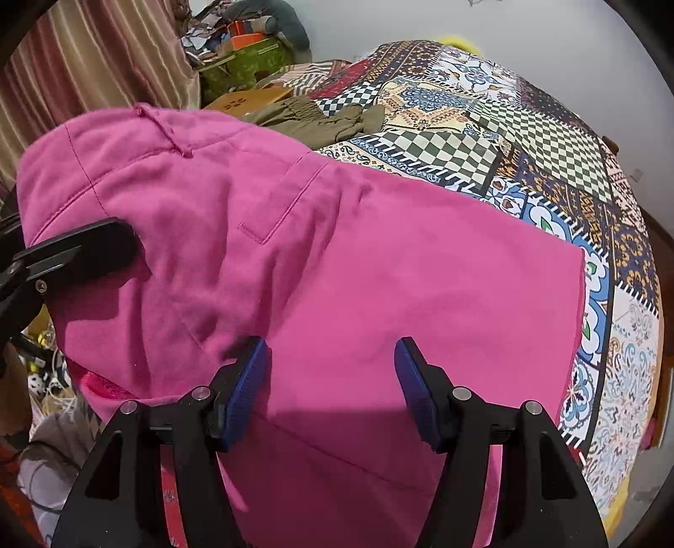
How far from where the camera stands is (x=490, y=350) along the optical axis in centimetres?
11.3

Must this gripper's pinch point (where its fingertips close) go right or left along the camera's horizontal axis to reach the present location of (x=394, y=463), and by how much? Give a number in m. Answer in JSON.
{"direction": "right", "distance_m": 0.025}

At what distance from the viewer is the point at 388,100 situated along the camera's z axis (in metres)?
0.363

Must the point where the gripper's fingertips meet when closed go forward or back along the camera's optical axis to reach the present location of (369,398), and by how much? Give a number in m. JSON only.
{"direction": "back", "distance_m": 0.025}

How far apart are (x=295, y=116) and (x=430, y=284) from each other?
374 mm

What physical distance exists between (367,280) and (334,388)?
0.058m

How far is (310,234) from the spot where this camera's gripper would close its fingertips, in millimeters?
62

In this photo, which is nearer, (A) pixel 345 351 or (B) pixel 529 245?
(A) pixel 345 351

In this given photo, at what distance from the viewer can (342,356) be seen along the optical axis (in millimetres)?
116

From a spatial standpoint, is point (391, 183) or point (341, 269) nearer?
point (341, 269)

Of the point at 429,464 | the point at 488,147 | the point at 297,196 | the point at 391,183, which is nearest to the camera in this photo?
the point at 429,464

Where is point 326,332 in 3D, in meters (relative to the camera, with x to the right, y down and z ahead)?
(-0.002, 0.026, 0.123)

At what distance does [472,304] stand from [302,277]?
0.094 meters

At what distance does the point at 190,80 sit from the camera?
1.105m

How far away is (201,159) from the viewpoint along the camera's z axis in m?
0.111

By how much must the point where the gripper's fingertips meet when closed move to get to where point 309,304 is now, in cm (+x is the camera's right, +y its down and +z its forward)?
(-1.1, -2.4, 0.1)

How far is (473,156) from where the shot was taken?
0.769ft

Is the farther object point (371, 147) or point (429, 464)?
point (371, 147)

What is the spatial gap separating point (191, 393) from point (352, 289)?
91 millimetres

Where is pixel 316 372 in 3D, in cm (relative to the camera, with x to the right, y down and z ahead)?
(-0.6, 4.2, 11.1)

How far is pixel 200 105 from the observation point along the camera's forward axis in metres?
1.253

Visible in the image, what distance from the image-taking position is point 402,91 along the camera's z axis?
1.160ft

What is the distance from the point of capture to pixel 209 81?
1142 mm

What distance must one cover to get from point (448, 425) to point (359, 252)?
10.3 centimetres

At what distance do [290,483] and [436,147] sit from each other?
30.6cm

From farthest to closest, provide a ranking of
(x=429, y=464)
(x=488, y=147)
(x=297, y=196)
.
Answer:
(x=488, y=147)
(x=297, y=196)
(x=429, y=464)

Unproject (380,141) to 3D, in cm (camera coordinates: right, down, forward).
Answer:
(5.3, -14.4, 24.3)
